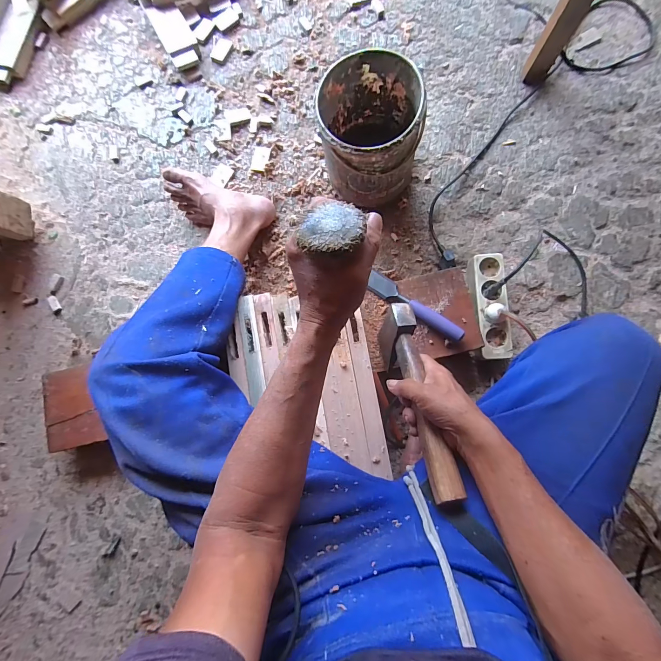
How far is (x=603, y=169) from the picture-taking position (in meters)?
0.659

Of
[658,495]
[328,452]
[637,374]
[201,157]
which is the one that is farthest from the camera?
[201,157]

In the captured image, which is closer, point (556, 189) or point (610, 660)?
point (610, 660)

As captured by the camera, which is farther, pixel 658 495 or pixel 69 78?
pixel 69 78

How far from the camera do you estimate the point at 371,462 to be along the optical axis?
0.502 meters

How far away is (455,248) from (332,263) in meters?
0.473

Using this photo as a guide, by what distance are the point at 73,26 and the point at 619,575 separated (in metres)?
1.421

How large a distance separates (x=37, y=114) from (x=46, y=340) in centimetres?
55.0

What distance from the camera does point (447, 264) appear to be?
63.7cm

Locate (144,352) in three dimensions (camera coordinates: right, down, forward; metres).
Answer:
(-0.229, 0.027, 0.407)

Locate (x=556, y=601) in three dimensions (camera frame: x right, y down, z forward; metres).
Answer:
(0.203, 0.244, 0.297)

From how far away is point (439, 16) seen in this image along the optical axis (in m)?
0.736

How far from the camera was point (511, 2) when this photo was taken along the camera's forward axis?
28.32 inches

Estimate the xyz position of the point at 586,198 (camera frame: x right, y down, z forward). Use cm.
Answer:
(50.8, -26.2, 65.5)

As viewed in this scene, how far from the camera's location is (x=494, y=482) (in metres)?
0.354

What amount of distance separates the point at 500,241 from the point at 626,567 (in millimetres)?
616

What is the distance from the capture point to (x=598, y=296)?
2.075ft

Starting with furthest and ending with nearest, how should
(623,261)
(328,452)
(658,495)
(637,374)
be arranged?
(623,261) → (658,495) → (328,452) → (637,374)

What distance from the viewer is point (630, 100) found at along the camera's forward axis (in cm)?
67.1

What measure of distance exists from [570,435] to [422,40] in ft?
2.775

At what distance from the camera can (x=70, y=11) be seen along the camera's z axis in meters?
0.808

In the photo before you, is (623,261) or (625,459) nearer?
(625,459)

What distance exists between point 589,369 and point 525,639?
0.881ft
